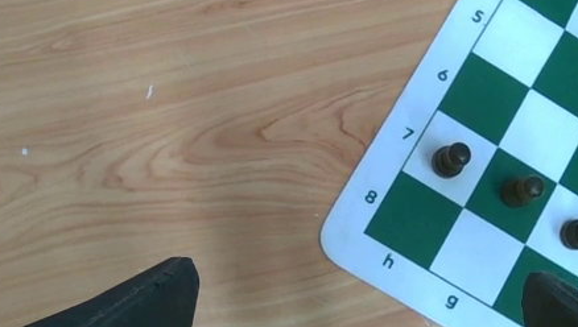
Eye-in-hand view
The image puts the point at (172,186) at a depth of 0.285 m.
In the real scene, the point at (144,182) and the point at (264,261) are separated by 0.069 m, point to point.
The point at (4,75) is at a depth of 0.295 m.
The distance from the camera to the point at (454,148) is 0.260 m.
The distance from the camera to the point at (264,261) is 0.278 m.
